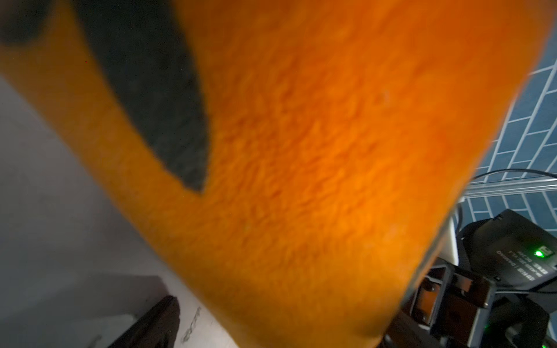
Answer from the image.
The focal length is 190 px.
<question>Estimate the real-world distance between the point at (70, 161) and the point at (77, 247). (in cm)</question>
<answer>3.0cm.</answer>
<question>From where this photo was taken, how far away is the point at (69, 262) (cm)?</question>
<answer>6.9cm.</answer>
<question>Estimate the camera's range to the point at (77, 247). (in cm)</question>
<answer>7.1cm.</answer>
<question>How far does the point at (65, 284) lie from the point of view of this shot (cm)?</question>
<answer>6.8cm.</answer>
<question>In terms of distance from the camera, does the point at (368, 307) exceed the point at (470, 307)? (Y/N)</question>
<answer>N.</answer>
